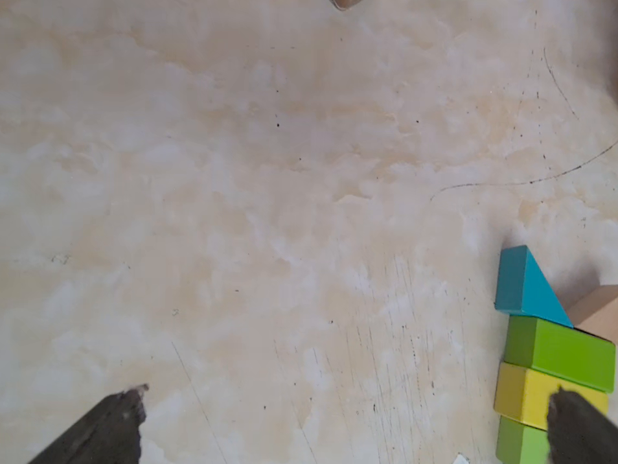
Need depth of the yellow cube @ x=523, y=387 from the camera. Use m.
0.264 m
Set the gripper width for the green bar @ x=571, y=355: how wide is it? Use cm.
3.0 cm
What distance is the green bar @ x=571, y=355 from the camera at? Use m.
0.274 m
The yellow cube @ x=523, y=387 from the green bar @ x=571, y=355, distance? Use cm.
3.9 cm
